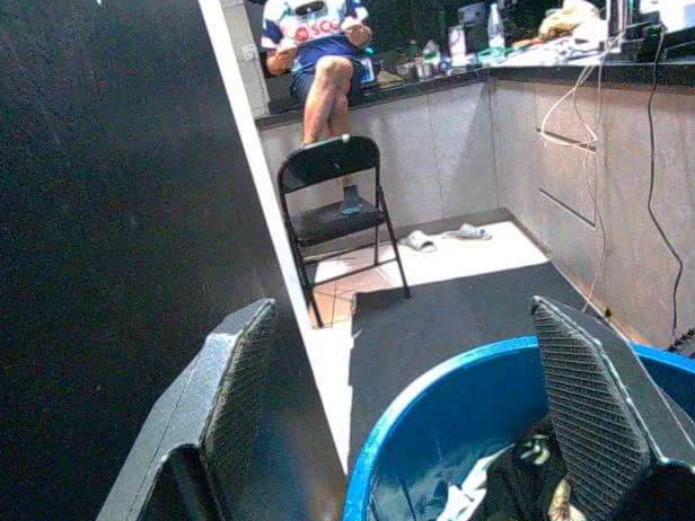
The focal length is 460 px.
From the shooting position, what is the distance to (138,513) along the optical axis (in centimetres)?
6.4

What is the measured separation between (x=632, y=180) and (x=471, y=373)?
0.95m

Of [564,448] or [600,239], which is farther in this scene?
[600,239]

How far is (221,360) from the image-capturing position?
0.08 metres

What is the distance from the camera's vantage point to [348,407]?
1.24 m

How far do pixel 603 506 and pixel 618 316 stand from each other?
4.568 feet

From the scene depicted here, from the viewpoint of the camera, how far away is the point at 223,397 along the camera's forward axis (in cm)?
7.8

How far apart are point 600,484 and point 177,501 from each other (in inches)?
2.81

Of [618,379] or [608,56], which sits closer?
[618,379]

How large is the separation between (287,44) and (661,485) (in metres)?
1.92

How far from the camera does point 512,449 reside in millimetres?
388

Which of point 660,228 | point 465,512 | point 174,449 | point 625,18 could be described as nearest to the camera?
point 174,449

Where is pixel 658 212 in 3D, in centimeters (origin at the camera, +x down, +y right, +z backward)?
(-10.6, 68.8, -100.8)

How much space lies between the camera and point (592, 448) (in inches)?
3.26

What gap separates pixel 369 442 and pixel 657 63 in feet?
3.12

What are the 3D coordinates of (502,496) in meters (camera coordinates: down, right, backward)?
(0.198, 0.129, -0.382)

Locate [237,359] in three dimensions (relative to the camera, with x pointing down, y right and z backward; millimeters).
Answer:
(19, -21, -86)

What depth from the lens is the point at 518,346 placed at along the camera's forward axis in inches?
14.95

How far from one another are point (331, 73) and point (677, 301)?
1220 millimetres

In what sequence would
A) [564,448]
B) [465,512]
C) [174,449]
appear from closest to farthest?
[174,449], [564,448], [465,512]

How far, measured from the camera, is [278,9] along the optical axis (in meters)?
1.72

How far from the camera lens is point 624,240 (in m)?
1.17

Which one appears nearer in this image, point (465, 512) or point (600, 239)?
point (465, 512)
